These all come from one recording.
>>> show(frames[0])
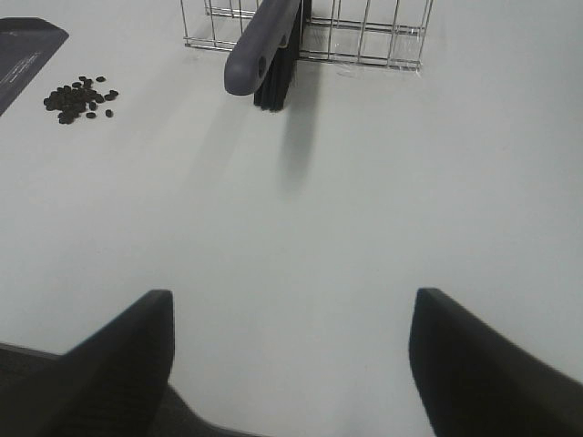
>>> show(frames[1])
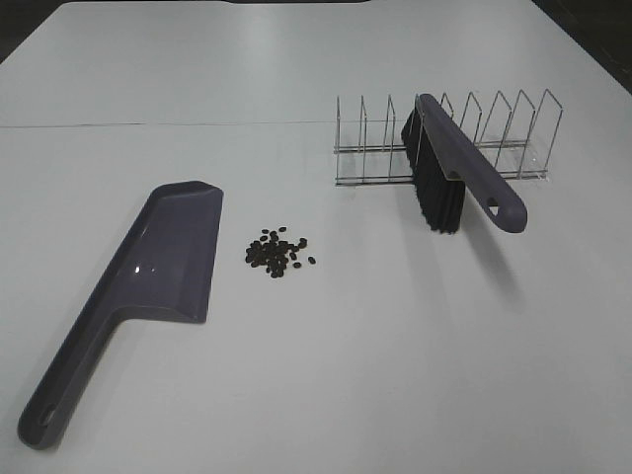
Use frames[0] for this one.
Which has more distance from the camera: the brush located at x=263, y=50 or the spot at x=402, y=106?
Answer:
the spot at x=402, y=106
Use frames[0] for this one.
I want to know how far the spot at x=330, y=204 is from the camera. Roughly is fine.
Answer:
about 43 cm
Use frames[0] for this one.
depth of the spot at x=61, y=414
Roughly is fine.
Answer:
about 7 cm
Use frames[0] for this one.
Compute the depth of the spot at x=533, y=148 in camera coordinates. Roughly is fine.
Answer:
about 48 cm
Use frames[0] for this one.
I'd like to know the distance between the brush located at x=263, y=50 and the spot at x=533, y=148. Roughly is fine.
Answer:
about 30 cm
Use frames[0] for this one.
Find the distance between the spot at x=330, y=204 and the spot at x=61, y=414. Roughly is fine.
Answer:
about 37 cm
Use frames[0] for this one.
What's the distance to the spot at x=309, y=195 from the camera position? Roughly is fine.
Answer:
about 44 cm
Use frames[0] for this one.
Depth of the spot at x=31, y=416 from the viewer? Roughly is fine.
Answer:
about 7 cm
